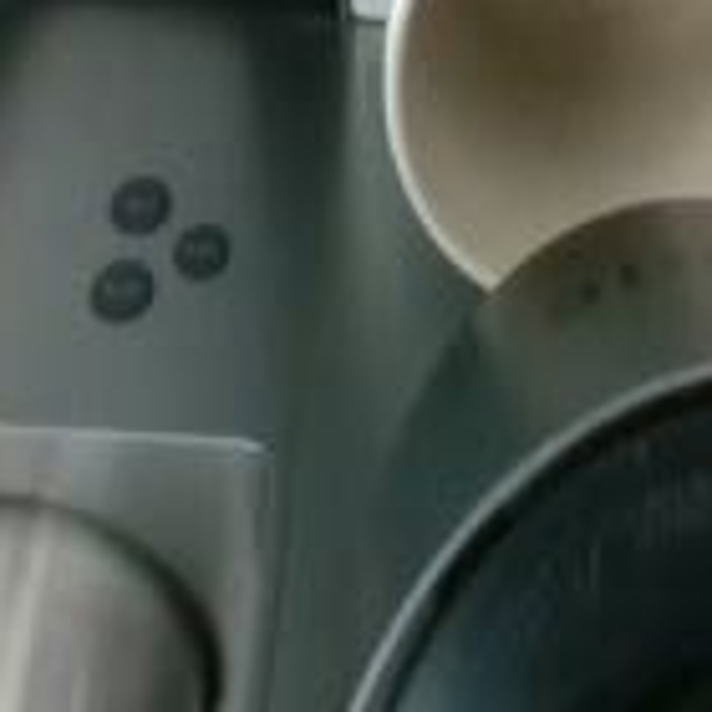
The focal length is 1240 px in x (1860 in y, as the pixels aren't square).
(1) So how far away from us is the spot at (x=2, y=521) in this picture?
a. 33 cm b. 49 cm
Solution: a
(2) What's the range from the camera to the spot at (x=175, y=460)?
a. 31 cm b. 134 cm c. 15 cm d. 65 cm
Solution: a
(3) Based on this photo, what's the distance between the spot at (x=312, y=704) and the spot at (x=211, y=267)?
a. 19 cm b. 10 cm c. 38 cm d. 5 cm
Solution: b
(4) What is the true 3D distance from the spot at (x=2, y=521) to the spot at (x=704, y=73)?
a. 20 cm b. 11 cm c. 36 cm
Solution: a
(5) distance from the spot at (x=709, y=155) to the spot at (x=109, y=658)?
a. 17 cm b. 32 cm c. 62 cm
Solution: a
(6) From this vantage point, how far off is the spot at (x=312, y=704)?
a. 75 cm b. 27 cm c. 45 cm d. 124 cm
Solution: b
